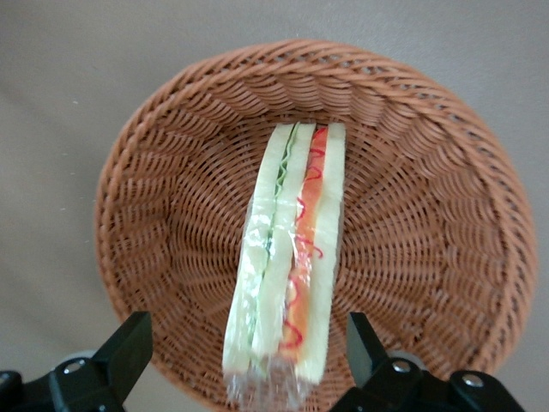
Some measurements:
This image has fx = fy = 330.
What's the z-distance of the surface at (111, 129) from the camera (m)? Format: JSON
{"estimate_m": 0.273}
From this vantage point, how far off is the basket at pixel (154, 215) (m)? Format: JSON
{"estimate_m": 0.265}
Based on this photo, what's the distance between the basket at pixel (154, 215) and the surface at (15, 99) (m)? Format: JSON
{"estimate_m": 0.158}
